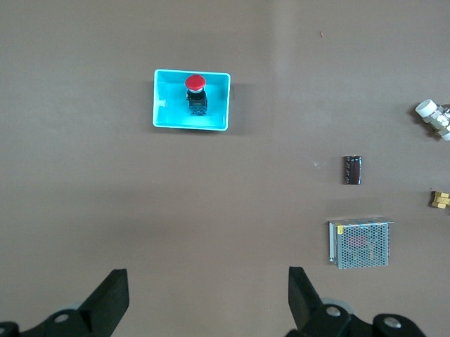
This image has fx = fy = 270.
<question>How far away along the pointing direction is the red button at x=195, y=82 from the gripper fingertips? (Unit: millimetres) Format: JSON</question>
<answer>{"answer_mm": 341}</answer>
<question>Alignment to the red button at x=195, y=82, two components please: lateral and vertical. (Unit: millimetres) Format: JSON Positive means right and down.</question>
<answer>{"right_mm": -46, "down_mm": -193}</answer>
